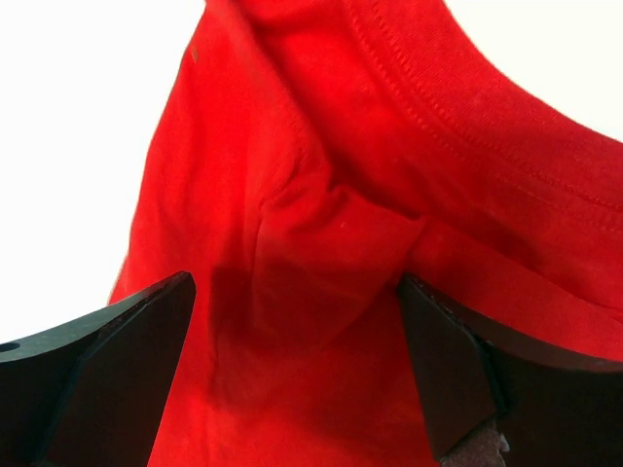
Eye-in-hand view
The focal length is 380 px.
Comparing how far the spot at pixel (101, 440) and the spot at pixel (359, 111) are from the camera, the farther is the spot at pixel (359, 111).
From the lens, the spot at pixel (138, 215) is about 164 mm away.
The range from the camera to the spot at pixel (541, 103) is 124 mm.
